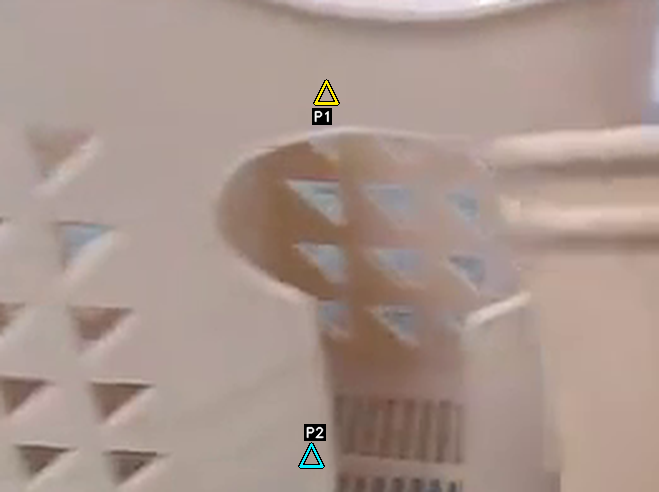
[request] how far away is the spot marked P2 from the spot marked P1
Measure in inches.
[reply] Roughly 2.8in
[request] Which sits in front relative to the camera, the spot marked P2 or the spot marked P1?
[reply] The spot marked P1
